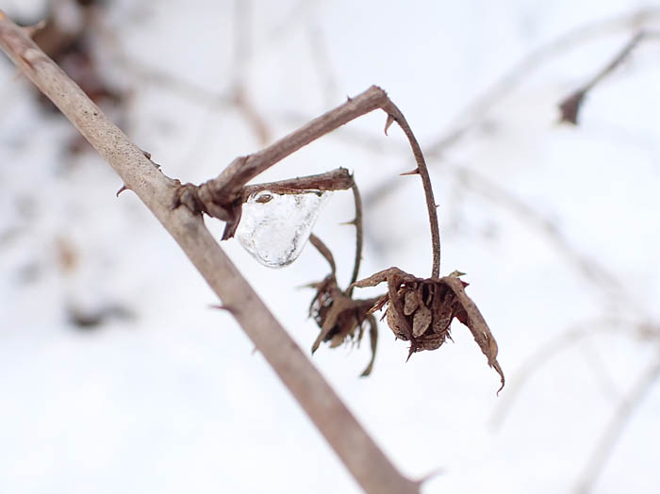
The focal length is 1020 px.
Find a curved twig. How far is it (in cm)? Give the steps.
Pixel: (424, 180)
Opposite edges: (388, 99), (439, 274)
Span in pixels = √((439 - 388)² + (274 - 99)²) = 182 px
True span ≈ 2.1 cm
Depth = focal length · true span / span in pixels = 1020 · 2.1 / 182 = 11.8 cm
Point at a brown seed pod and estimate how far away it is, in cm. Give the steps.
Pixel: (431, 311)
Opposite edges: (365, 279), (497, 349)
Span in pixels = √((497 - 365)² + (349 - 279)²) = 149 px
True span ≈ 1.7 cm
Depth = focal length · true span / span in pixels = 1020 · 1.7 / 149 = 11.6 cm
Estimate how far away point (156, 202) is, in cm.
10.7
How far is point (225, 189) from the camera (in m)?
0.106
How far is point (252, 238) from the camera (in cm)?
12.9
